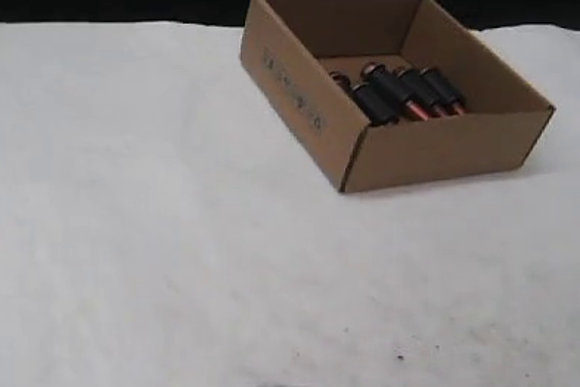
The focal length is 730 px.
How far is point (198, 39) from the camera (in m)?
0.51
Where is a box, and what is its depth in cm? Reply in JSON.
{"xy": [444, 148], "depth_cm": 43.4}
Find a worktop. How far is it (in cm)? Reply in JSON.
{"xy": [15, 288], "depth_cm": 31.4}
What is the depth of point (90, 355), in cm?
29.8
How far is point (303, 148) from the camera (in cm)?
44.5
